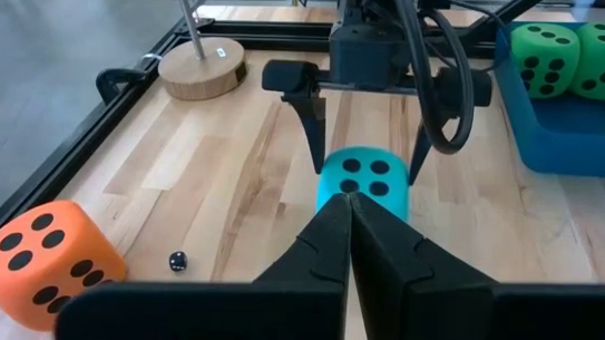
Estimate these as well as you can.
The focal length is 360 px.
Relative to the gripper's current aim, how far over and up or down is the orange-red die at x=49, y=255?
Answer: Left by 8.8 in, down by 5.0 in.
Tell me whether the jaws would still fall short of the orange-red die at x=49, y=255 once pushed 9 in along their axis. True or false?
Answer: False.
Give me the range from the camera to the turquoise die at x=366, y=171.
Answer: 13.0 in.
Relative to my gripper, is the turquoise die at x=366, y=171 on the left or the right?
Answer: Right.
